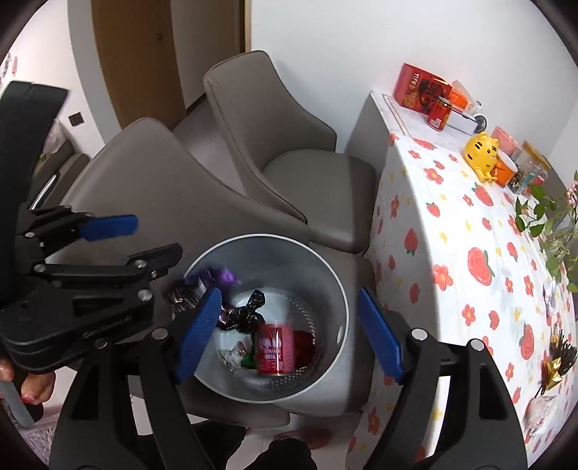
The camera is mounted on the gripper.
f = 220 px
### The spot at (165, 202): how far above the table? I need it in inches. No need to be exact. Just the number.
1

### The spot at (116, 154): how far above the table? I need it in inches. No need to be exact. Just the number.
5

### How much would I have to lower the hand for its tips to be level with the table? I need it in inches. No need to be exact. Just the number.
5

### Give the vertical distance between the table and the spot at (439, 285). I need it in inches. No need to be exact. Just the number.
0

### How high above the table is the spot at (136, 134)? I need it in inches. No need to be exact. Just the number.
5

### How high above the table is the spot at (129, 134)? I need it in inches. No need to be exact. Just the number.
5

